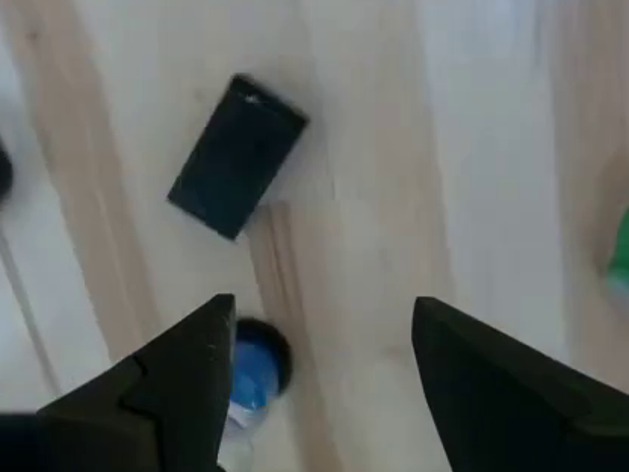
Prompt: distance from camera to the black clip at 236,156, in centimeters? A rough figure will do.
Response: Approx. 20 centimetres

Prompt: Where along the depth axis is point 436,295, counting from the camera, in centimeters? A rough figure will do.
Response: Approx. 22 centimetres

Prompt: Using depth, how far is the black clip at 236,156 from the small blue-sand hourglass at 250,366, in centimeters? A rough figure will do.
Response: Approx. 9 centimetres

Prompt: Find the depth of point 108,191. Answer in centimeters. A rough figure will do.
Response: Approx. 22 centimetres

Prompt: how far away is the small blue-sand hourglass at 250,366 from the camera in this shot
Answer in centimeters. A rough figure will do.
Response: Approx. 22 centimetres

